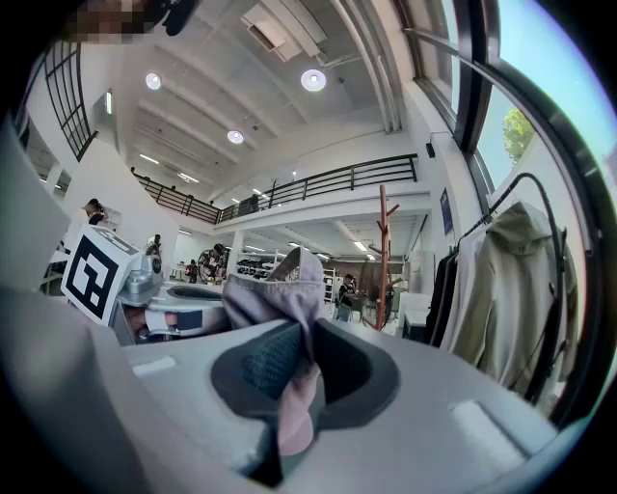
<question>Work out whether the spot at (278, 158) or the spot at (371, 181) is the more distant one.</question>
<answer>spot at (278, 158)</answer>
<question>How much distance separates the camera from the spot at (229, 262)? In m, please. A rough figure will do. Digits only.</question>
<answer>4.5</answer>
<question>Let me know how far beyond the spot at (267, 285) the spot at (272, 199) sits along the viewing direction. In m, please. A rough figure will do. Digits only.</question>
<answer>4.2</answer>
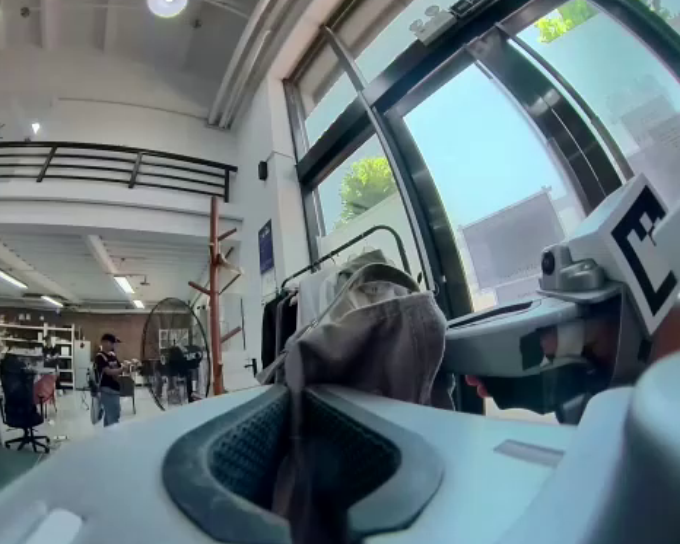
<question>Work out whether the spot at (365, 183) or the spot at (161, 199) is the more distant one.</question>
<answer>spot at (161, 199)</answer>
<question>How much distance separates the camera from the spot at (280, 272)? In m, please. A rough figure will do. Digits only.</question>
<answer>1.7</answer>
